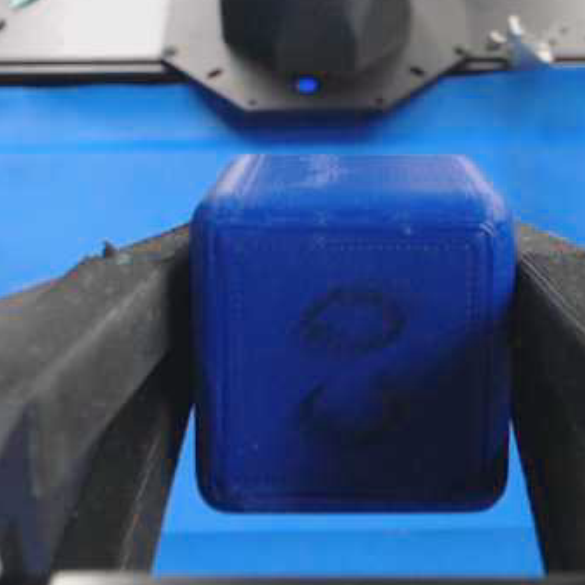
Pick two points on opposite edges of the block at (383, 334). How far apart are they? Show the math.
True size ≈ 3.9 cm
Opposite edges: (191, 334), (506, 334)
Size in pixels = 506 - 191 = 315 px
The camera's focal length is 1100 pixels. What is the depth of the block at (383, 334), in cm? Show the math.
Depth = focal length × true size / size in pixels = 1100 × 3.9 / 315 = 13.6 cm
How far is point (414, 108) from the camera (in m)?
0.681
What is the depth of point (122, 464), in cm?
13.2
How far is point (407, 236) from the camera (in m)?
0.131
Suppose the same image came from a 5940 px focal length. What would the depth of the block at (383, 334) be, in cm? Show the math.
Depth = focal length × true size / size in pixels = 5940 × 3.9 / 315 = 73.5 cm
